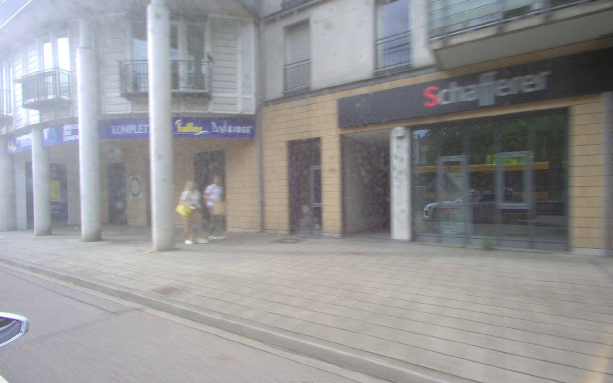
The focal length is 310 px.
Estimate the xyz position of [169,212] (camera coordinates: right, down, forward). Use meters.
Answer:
(-3.43, 0.35, 7.83)

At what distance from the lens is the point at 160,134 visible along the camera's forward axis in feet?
25.2

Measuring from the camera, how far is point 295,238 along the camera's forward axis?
9508 mm

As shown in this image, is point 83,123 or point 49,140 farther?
point 49,140

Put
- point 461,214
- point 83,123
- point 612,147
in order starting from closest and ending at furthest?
point 612,147 < point 461,214 < point 83,123

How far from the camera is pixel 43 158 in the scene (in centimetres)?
1171

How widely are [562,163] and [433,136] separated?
6.63 m

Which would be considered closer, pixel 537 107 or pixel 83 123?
pixel 537 107

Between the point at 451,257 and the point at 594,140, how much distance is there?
3.56 metres

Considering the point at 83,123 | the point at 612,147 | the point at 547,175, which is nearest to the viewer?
the point at 612,147

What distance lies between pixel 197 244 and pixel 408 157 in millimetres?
6213

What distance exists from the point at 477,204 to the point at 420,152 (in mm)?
7277

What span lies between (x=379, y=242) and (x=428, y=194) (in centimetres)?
326

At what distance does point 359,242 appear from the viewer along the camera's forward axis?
28.2 ft

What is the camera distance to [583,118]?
20.8 ft

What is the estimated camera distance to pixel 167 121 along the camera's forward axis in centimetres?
777

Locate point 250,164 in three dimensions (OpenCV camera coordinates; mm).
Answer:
(-2009, -1102, 11069)

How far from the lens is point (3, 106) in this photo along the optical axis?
13.1m

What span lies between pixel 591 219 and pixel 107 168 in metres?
19.0

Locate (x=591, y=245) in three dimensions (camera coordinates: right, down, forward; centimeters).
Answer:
(573, 93, 632)

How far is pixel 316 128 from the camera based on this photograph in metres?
9.62

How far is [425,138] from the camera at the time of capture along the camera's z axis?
10389mm

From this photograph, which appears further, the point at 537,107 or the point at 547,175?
the point at 547,175
